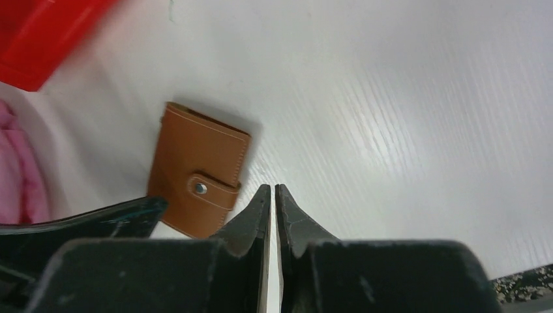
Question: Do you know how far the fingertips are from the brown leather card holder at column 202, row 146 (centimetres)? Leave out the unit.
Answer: 9.3

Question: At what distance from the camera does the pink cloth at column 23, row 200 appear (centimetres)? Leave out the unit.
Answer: 25.3

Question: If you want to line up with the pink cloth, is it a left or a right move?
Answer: left

